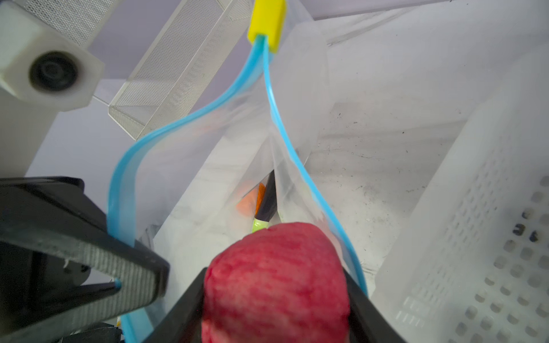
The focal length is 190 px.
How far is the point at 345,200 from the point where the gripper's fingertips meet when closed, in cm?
20.5

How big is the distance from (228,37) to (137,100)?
0.775ft

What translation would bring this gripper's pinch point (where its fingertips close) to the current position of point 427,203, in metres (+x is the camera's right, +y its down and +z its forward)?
(0.110, -0.026, 0.040)

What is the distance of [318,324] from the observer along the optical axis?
6.1 cm

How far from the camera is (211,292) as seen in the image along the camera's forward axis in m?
0.069

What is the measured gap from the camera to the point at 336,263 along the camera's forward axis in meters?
0.075

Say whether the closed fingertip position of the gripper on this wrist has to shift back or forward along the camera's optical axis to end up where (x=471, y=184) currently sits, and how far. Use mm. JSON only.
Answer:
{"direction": "forward", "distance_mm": 42}

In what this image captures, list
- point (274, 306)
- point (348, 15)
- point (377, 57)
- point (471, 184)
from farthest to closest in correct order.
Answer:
1. point (348, 15)
2. point (377, 57)
3. point (471, 184)
4. point (274, 306)

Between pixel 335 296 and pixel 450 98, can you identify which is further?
pixel 450 98

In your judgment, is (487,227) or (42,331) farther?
(487,227)

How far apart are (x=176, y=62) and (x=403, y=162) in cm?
47.4

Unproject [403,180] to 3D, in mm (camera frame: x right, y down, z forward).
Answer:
(164, 18, 239)

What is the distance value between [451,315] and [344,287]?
0.193 meters

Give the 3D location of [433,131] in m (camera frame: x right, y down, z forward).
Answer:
(0.203, -0.040, 0.242)

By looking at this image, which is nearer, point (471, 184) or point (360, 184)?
point (471, 184)

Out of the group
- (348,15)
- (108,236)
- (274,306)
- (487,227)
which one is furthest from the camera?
(348,15)

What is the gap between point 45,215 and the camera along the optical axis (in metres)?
0.079

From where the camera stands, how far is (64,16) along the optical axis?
0.834ft

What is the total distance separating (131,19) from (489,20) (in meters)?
0.586

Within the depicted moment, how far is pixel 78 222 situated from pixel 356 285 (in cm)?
11.7

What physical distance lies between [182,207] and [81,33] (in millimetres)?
376

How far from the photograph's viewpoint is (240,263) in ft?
0.231

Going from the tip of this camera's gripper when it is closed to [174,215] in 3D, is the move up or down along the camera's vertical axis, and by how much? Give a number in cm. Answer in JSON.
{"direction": "down", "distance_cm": 7.8}

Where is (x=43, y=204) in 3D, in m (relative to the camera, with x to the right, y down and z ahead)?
(-0.097, 0.015, 0.081)

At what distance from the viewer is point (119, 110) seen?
0.403 meters

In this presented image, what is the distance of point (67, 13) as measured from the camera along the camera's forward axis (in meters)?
0.254

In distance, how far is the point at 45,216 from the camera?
79 millimetres
